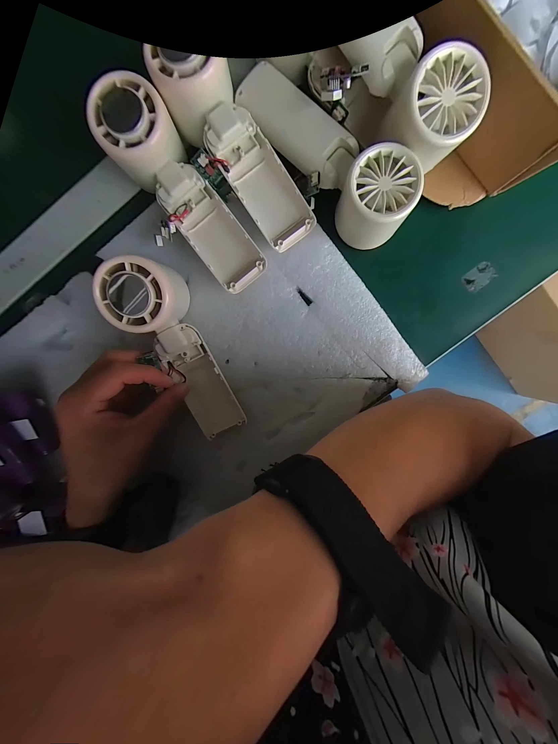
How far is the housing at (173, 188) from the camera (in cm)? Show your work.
Opposite edges: (101, 76), (240, 292)
Real span ≈ 20.9 cm
Span in the image = √((240 - 101)² + (292 - 76)²) = 257 px
Focal length ≈ 260 px
Distance = focal length · real span / span in the image = 260 · 20.9 / 257 = 21.1 cm
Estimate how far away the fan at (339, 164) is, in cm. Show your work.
Opposite edges: (257, 63), (391, 238)
Real span ≈ 17.4 cm
Span in the image = √((391 - 257)² + (238 - 63)²) = 220 px
Distance = focal length · real span / span in the image = 260 · 17.4 / 220 = 20.6 cm
